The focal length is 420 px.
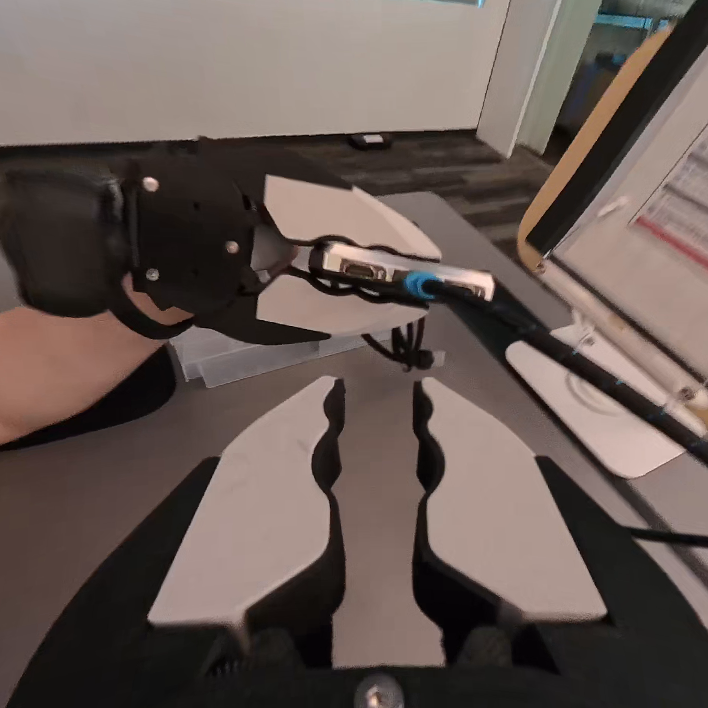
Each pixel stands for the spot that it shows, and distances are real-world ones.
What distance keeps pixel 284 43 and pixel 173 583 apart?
3.138 meters

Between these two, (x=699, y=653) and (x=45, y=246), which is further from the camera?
(x=45, y=246)

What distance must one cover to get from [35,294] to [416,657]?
332 millimetres

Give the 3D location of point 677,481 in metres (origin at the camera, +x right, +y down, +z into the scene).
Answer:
(0.362, 0.144, 0.431)

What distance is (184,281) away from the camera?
0.732 ft

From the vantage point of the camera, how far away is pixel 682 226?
36.5cm

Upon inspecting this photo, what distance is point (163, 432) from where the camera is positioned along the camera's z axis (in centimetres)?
43.7

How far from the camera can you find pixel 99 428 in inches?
17.06

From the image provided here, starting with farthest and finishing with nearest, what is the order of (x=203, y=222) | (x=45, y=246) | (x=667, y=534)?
(x=667, y=534) → (x=203, y=222) → (x=45, y=246)

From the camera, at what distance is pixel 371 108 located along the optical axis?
10.070ft

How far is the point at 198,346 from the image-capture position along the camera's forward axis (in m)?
0.448

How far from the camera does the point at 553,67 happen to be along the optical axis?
313.9 cm

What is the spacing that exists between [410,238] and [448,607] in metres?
0.185

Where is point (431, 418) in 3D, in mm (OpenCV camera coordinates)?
(20, 17, 105)

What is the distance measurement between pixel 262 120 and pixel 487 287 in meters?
3.009

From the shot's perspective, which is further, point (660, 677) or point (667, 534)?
point (667, 534)

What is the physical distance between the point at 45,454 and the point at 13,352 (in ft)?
0.384

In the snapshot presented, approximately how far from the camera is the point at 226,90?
2.665 meters

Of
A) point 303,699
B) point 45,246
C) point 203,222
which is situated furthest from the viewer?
point 203,222

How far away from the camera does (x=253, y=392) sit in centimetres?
48.4

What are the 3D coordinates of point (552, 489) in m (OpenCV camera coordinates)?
(0.040, 0.028, 0.080)

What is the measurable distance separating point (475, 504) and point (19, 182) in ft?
0.495
